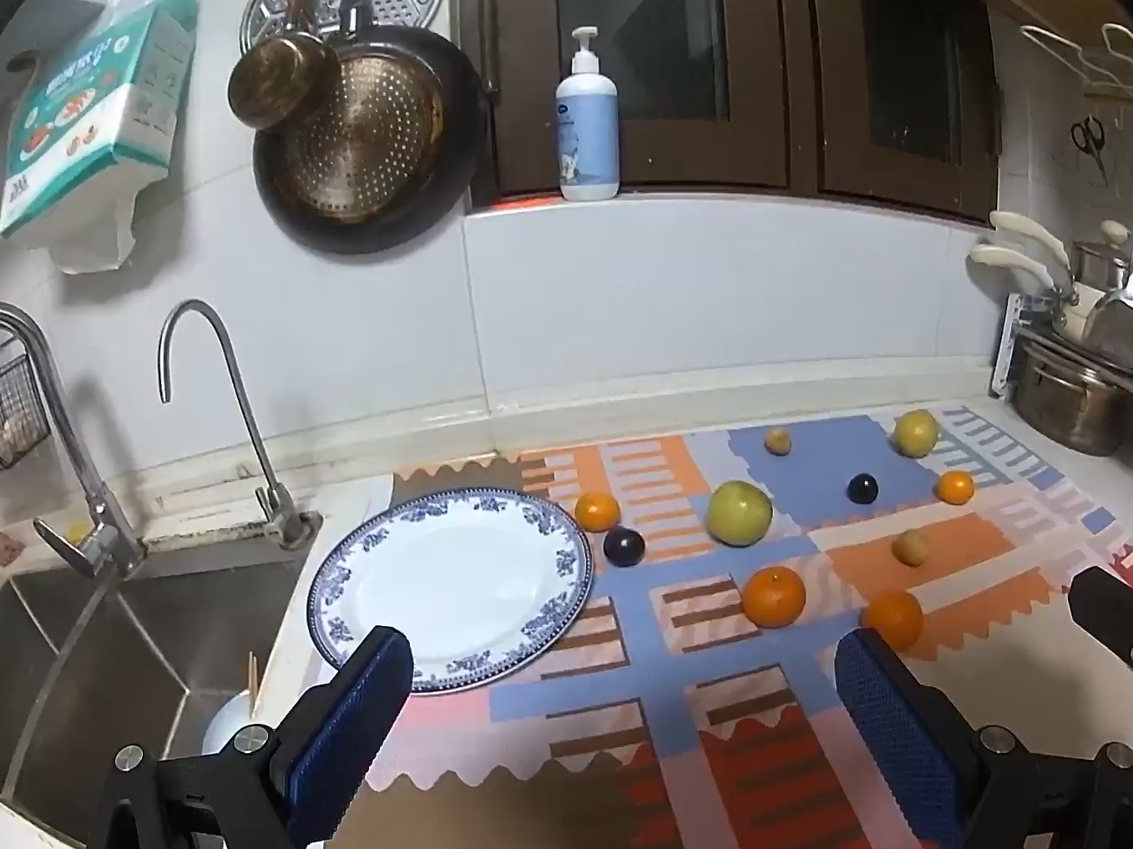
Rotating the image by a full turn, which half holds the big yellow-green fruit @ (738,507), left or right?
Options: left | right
right
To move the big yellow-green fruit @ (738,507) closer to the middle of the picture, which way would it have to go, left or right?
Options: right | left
left
